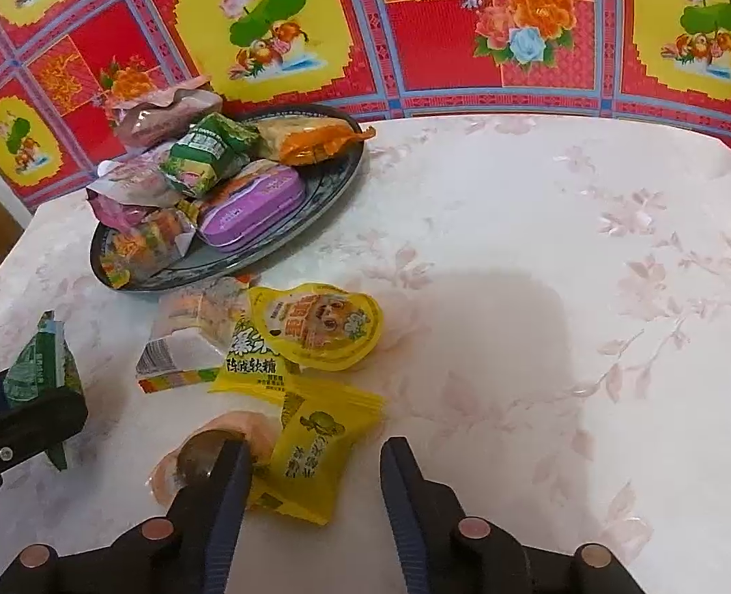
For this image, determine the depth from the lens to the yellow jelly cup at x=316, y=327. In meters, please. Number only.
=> 0.141
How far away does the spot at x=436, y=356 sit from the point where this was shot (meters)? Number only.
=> 0.144
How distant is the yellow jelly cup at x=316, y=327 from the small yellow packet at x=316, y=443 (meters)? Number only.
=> 0.041
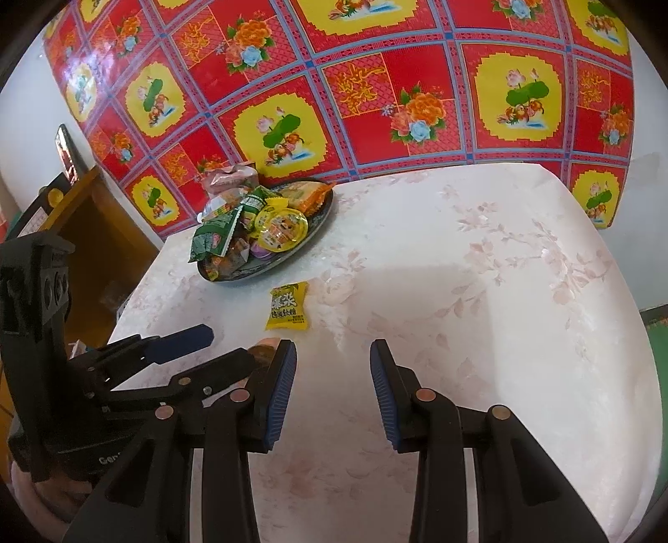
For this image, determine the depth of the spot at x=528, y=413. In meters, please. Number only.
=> 0.090
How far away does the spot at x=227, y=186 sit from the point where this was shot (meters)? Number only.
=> 0.282
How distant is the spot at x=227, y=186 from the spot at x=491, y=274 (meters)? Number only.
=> 0.293
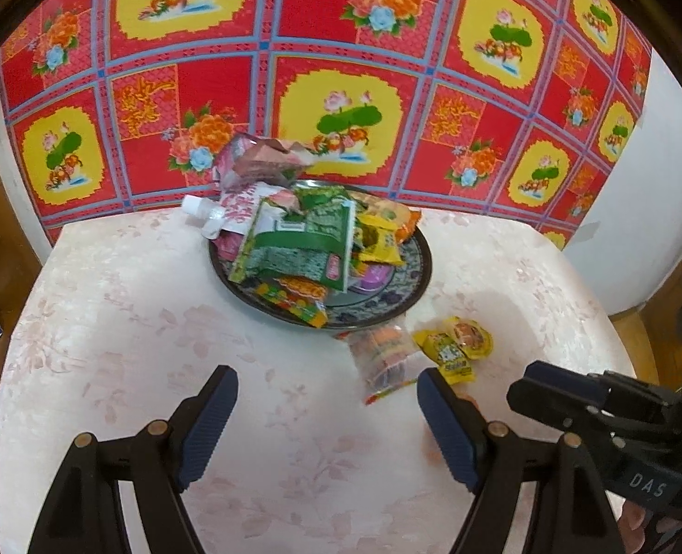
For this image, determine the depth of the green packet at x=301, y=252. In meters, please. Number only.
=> 0.151
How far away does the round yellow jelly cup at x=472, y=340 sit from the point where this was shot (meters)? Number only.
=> 0.172
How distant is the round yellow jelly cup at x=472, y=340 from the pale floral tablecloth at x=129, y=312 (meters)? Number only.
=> 0.236
